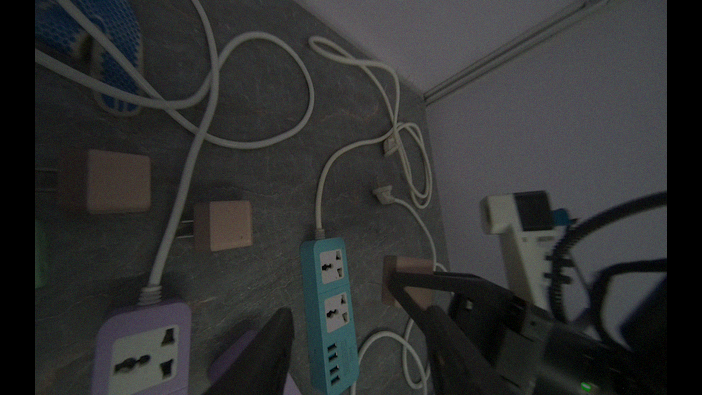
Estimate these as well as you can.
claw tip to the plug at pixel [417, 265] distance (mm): 120
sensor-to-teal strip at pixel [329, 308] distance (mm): 256
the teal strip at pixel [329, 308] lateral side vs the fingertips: left
